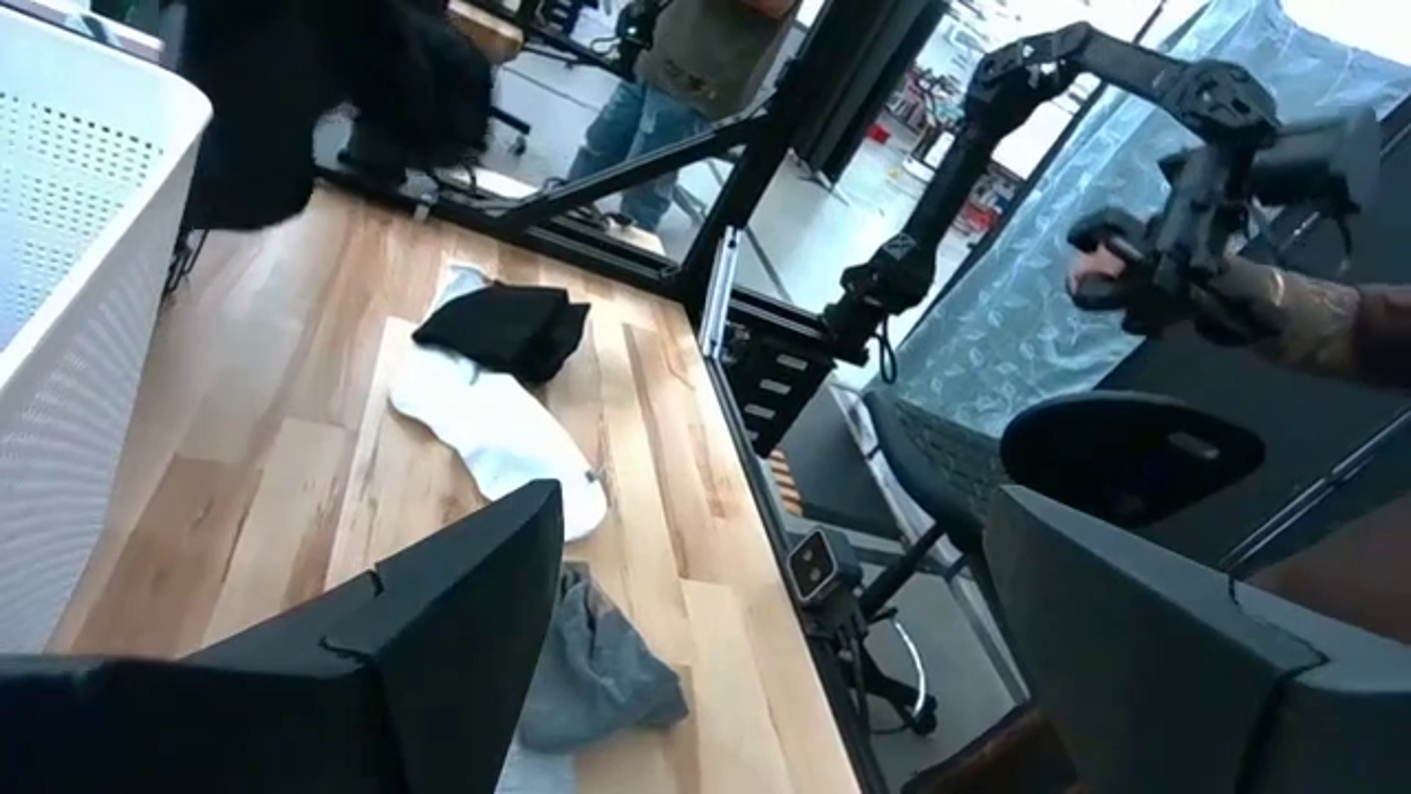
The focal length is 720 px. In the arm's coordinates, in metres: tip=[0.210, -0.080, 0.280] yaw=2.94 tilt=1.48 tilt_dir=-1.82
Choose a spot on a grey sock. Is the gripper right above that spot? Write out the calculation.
Grey sock: pixel (605, 687)
Going straight down, the gripper lands: below the picture
Error right in the picture ≈ 0.048 m
Error up in the picture ≈ 0.167 m
Picture right, in the arm's axes = (cos(yaw), sin(yaw)) = (cos(2.94), sin(2.94)) = (-0.980, 0.200)
Picture up, in the arm's axes = (-sin(yaw), cos(yaw)) = (-0.200, -0.980)
Move = error right × picture right + error up × picture up = 0.048 × (-0.980, 0.200) + 0.167 × (-0.200, -0.980) = (-0.080, -0.154) m
Goal = tip + move = (0.210, -0.080) + (-0.080, -0.154) = (0.130, -0.234) m
Length of the move = √((-0.080)² + (-0.154)²) = 0.174 m
Lined up (within 0.02 m)? 0.174 ≥ 0.02, so no
